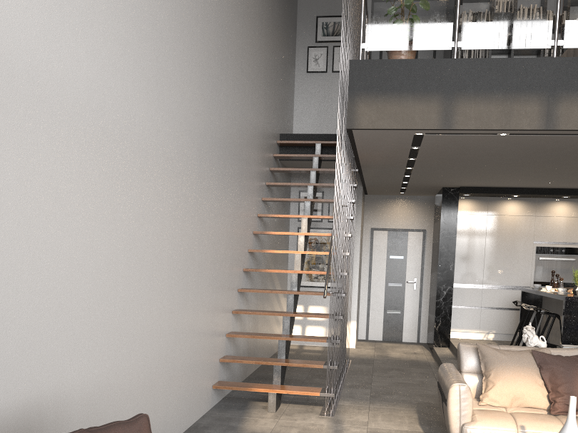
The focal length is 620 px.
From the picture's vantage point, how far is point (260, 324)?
8140 mm

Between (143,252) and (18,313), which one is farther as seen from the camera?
(143,252)

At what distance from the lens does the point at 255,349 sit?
785 centimetres

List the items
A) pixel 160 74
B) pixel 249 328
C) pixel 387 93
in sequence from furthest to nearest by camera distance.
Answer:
pixel 249 328
pixel 387 93
pixel 160 74

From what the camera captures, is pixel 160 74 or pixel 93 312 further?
pixel 160 74

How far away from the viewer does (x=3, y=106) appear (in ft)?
8.69

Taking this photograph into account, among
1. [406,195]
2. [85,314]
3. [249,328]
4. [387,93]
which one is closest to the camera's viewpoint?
[85,314]

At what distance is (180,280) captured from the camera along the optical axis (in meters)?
4.90

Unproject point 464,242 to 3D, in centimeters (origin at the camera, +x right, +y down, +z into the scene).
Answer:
(283, 42, 1018)

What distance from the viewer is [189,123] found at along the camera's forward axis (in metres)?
5.11

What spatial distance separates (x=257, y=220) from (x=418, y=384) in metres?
2.81

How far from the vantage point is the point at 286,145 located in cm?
929

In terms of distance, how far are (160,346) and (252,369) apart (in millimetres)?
3465

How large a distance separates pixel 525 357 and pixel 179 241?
2.86 meters

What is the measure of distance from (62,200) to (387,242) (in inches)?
347

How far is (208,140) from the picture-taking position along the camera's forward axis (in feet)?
18.6

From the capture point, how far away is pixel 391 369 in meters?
8.33

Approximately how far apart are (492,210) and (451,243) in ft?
3.01

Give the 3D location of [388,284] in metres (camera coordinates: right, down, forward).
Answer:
(1.82, 1.23, 11.35)

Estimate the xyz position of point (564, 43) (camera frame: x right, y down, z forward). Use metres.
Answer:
(2.36, -1.45, 5.66)

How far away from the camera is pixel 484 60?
568 cm

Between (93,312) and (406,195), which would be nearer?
(93,312)

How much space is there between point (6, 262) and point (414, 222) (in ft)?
30.9
